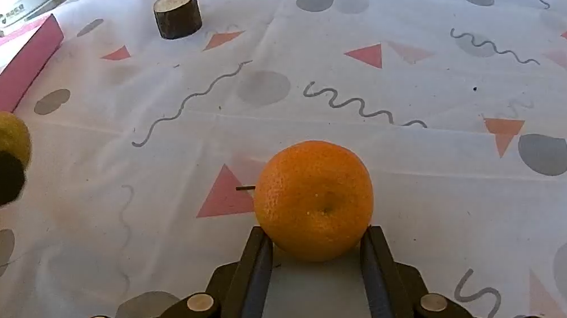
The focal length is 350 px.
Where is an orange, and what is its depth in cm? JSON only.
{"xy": [315, 189], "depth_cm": 10.6}
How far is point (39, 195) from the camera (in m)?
0.141
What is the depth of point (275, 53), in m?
0.216
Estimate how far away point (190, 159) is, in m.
0.156
